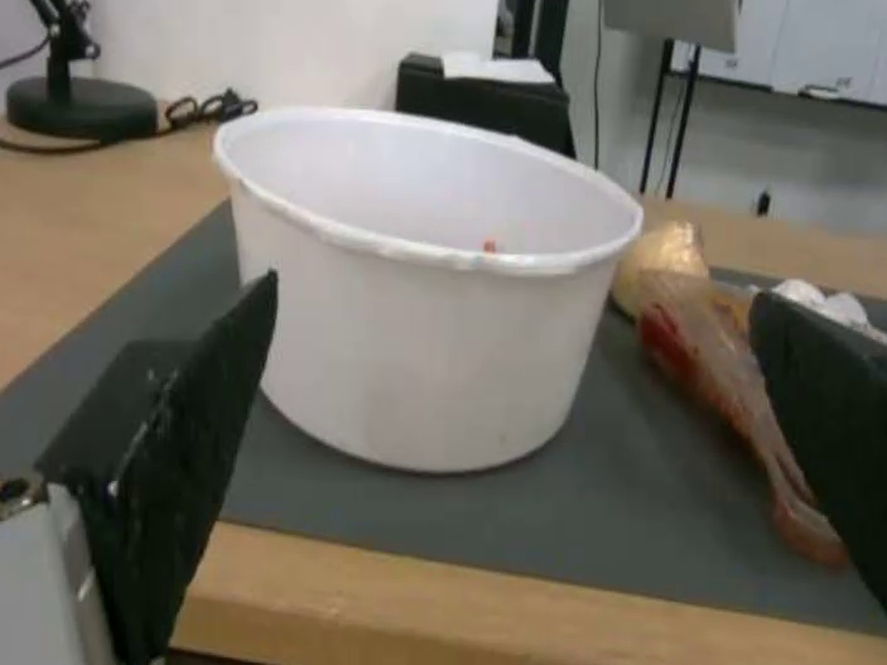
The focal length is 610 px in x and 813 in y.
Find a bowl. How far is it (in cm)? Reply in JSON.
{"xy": [427, 284], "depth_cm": 23.8}
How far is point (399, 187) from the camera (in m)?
0.430
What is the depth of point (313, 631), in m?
0.228
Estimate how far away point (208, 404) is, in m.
0.099
